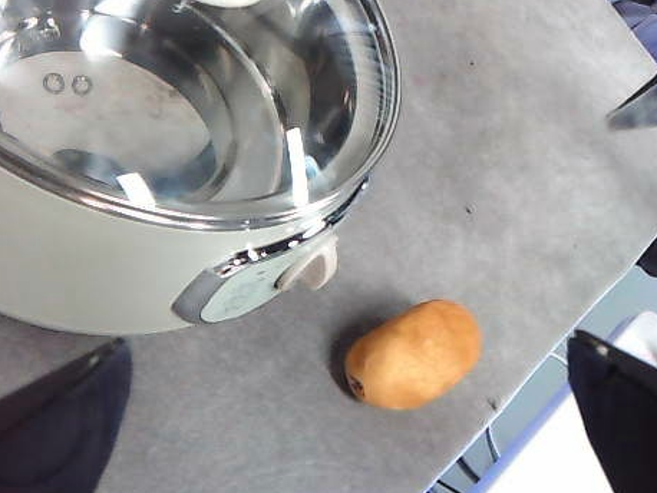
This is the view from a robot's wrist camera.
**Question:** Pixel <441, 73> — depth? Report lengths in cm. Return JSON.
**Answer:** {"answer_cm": 61.4}

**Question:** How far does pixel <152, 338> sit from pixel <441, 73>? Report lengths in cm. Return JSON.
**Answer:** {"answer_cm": 38.8}

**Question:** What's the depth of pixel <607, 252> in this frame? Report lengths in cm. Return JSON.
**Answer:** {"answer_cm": 61.7}

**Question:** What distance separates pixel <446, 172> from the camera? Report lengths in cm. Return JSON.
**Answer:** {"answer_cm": 55.2}

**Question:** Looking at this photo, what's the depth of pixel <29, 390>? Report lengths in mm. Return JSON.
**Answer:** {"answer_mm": 107}

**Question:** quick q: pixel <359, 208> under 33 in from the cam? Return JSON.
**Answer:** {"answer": true}

